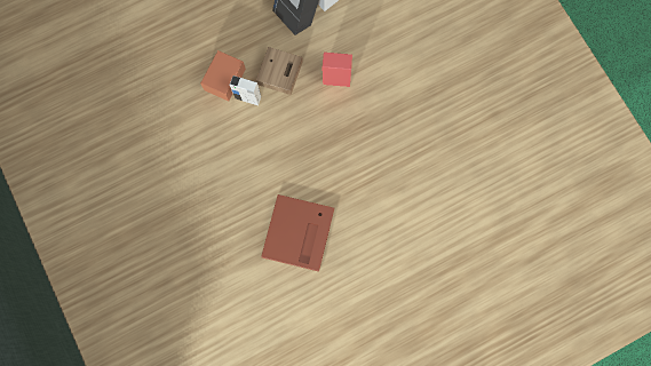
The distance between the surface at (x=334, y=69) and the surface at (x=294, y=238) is 26 centimetres.
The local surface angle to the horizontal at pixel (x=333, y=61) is 1°.
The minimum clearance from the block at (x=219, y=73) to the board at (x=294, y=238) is 17 centimetres.
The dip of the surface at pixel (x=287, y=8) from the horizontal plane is 74°.
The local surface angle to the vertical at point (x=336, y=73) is 1°.
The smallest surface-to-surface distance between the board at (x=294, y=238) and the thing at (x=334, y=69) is 19 centimetres.
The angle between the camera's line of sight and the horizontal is 78°.
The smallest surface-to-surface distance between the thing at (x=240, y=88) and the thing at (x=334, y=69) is 10 centimetres.
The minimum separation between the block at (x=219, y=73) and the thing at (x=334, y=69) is 13 centimetres.
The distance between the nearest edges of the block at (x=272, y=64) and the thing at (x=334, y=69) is 4 centimetres.
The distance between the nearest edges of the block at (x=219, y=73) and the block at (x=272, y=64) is 3 centimetres.
